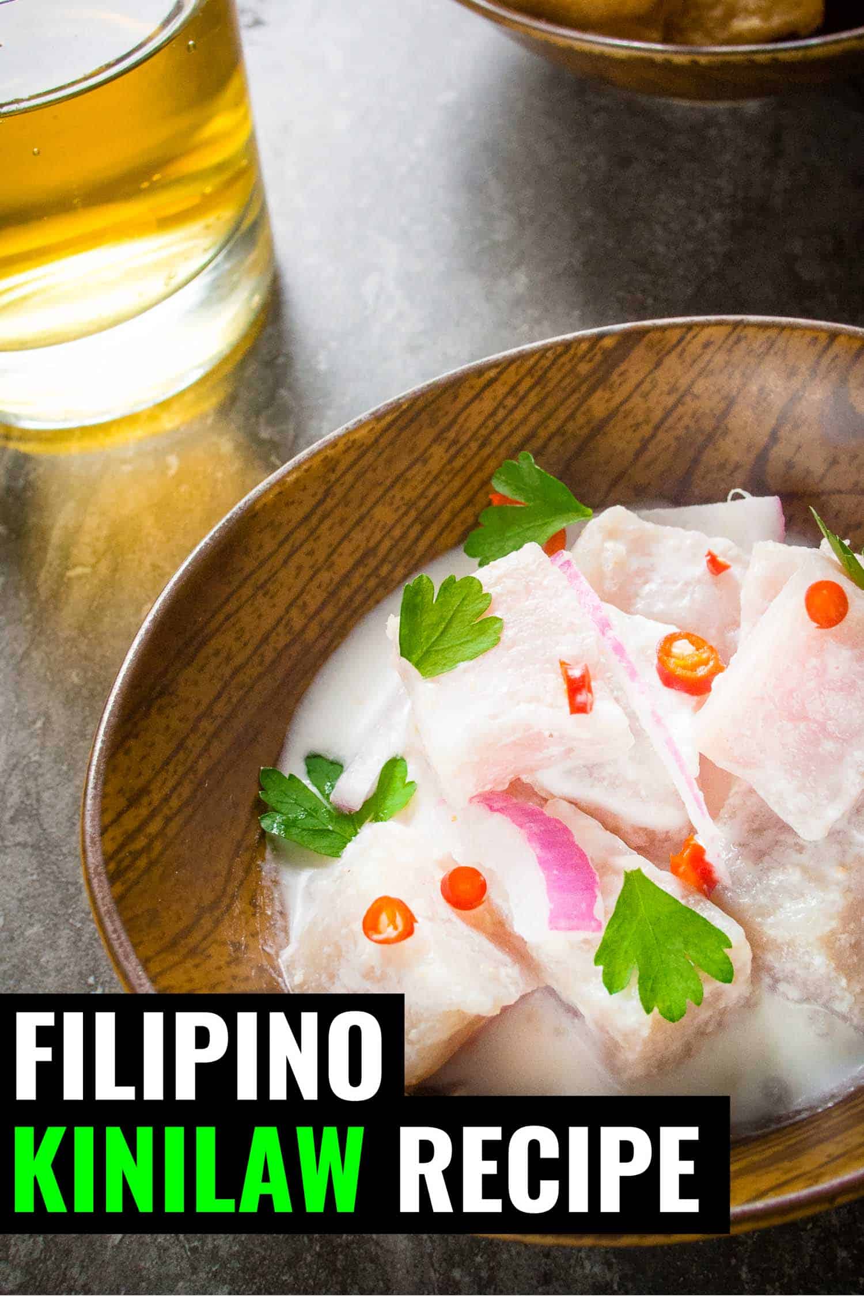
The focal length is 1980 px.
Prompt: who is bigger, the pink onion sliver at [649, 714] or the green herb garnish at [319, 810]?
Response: pink onion sliver

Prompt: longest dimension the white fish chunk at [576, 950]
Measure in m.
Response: 0.04

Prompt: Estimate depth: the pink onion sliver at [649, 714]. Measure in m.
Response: 0.26

